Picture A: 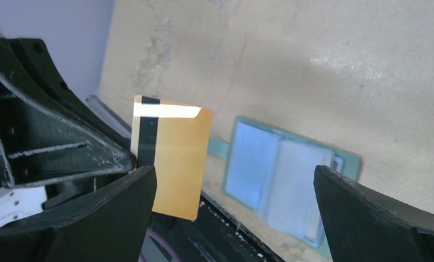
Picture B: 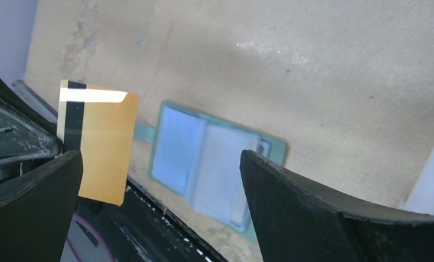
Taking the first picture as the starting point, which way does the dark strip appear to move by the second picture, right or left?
left

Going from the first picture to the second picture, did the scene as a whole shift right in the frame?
no

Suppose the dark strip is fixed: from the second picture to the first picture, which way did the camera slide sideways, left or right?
left

